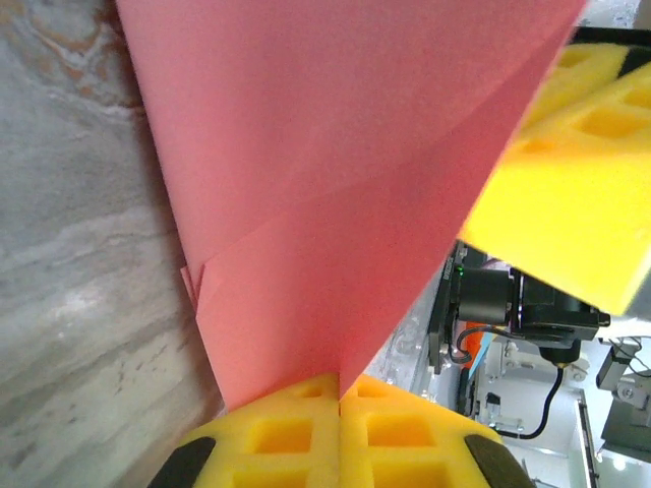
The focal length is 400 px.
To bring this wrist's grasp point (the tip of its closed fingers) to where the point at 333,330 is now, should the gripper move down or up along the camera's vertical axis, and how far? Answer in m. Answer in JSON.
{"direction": "up", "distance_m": 0.018}

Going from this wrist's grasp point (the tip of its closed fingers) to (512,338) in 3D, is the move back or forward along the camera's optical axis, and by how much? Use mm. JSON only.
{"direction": "forward", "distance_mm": 331}

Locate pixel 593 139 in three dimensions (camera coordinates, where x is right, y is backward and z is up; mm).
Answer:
(45, -68, 18)

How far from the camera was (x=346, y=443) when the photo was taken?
0.06 meters

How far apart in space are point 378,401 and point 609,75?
8.8 cm

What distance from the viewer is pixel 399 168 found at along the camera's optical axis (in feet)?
0.20

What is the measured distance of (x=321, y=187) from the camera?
0.07m

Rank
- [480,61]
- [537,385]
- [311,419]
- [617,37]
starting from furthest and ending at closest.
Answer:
[537,385], [617,37], [311,419], [480,61]

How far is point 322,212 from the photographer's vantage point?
0.07 metres

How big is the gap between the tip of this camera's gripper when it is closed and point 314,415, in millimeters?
23

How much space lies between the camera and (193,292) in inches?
2.82

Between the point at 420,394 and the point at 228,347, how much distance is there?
319 millimetres

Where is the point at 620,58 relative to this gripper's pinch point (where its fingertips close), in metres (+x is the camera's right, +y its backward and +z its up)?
(0.067, 0.000, 0.079)

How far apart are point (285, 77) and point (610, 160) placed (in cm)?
5.3

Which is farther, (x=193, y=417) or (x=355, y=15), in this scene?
(x=193, y=417)

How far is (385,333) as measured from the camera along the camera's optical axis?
73 millimetres

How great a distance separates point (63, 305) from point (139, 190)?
20 millimetres

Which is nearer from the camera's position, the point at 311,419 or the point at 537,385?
the point at 311,419

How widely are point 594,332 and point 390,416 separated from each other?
0.39 meters

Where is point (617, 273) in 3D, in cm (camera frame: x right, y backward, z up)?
(5.2, -7.1, -0.5)

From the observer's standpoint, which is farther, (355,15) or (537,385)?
(537,385)

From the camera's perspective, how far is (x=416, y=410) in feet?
0.23

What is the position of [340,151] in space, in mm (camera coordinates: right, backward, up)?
(1, -62, 14)

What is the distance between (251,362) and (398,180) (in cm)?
4.5

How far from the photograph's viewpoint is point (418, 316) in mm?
314

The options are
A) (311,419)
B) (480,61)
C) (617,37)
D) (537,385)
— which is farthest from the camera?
(537,385)

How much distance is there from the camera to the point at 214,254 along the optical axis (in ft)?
0.23
